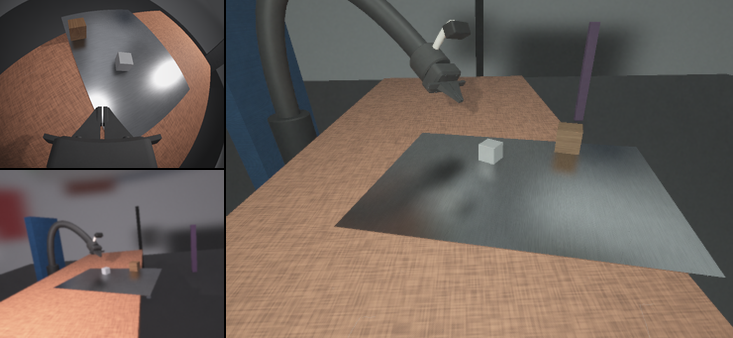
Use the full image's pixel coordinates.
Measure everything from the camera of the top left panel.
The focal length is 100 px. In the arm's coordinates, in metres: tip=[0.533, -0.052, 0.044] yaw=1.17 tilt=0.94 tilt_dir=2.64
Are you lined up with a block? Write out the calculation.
Block: at (77, 28)
Going straight down, the gripper lands at: (97, 111)
Gap right in the picture ~ -0.059 m
Gap up in the picture ~ 0.189 m
Picture right, in the arm's axes = (cos(yaw), sin(yaw)) = (cos(1.17), sin(1.17)) = (0.390, 0.921)
Picture up, in the arm's axes = (-sin(yaw), cos(yaw)) = (-0.921, 0.390)
Move = gap right * picture right + gap up * picture up = -0.059 * (0.390, 0.921) + 0.189 * (-0.921, 0.390) = (-0.197, 0.019) m
Target = tip + move = (0.533, -0.052) + (-0.197, 0.019) = (0.336, -0.033) m
Distance to move = sqrt((-0.197)**2 + 0.019**2) = 0.198 m
Lined up (within 0.02 m)? 0.198 >= 0.02, so no
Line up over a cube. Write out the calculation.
Cube: at (123, 61)
Going straight down, the gripper lands at: (97, 111)
Gap right in the picture ~ 0.052 m
Gap up in the picture ~ 0.100 m
Picture right, in the arm's axes = (cos(yaw), sin(yaw)) = (cos(1.17), sin(1.17)) = (0.390, 0.921)
Picture up, in the arm's axes = (-sin(yaw), cos(yaw)) = (-0.921, 0.390)
Move = gap right * picture right + gap up * picture up = 0.052 * (0.390, 0.921) + 0.100 * (-0.921, 0.390) = (-0.072, 0.087) m
Target = tip + move = (0.533, -0.052) + (-0.072, 0.087) = (0.461, 0.035) m
Distance to move = sqrt((-0.072)**2 + 0.087**2) = 0.113 m
Lined up before moving (within 0.02 m)? 0.113 >= 0.02, so no
